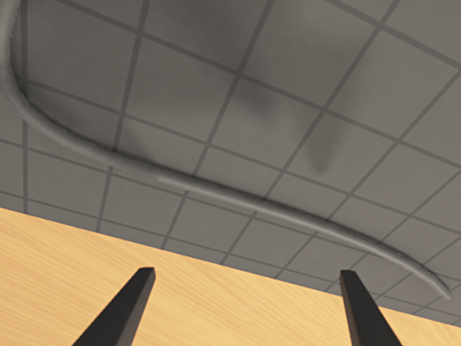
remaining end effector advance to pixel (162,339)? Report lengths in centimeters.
Depth-wise, along the approach, pixel (162,339) lies in front of the fingers by 9.6 centimeters.
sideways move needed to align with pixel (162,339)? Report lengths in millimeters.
The horizontal offset in the image from the tool tip to pixel (162,339) is 83 millimeters to the left.
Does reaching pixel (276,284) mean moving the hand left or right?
Relative to the end effector, pixel (276,284) falls on the right.
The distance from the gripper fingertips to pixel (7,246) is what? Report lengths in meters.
The Euclidean distance from the gripper fingertips to pixel (7,246) is 0.166 meters.
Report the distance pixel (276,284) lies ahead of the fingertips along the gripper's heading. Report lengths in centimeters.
The forward distance from the fingertips along the approach axis to pixel (276,284) is 7.2 centimeters.
